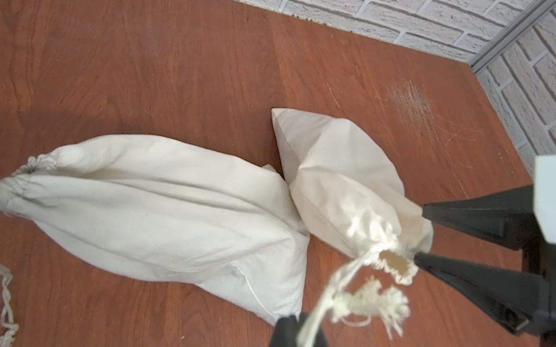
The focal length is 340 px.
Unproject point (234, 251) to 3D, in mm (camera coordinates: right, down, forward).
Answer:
(-36, 61, 301)

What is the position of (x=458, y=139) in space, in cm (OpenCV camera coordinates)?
(36.1, -6.4, 64.6)

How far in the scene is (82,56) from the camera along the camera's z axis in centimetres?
42.8

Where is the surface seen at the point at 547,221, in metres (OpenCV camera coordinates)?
(0.127, 0.021, 0.153)

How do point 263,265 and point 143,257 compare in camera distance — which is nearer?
point 143,257

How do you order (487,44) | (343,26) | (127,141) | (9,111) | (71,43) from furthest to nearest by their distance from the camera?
(487,44), (343,26), (71,43), (9,111), (127,141)

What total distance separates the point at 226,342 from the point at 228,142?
216 mm

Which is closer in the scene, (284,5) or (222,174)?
(222,174)

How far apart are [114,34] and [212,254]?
336mm

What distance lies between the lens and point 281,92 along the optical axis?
523mm

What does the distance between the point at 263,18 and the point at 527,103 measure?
0.68 meters

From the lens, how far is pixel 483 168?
0.64 metres

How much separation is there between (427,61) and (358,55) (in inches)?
7.97

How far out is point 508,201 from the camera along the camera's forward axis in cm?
22.5

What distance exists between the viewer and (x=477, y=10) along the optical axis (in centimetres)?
71.3

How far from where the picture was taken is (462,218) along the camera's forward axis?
0.24 meters

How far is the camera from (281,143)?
1.408 ft

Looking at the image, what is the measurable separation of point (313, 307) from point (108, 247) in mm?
240

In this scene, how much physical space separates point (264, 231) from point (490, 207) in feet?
0.59

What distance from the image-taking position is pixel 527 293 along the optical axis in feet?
0.65

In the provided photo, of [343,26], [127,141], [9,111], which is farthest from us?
[343,26]

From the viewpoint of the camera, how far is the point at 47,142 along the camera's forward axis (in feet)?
1.23

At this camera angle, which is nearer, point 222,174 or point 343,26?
point 222,174
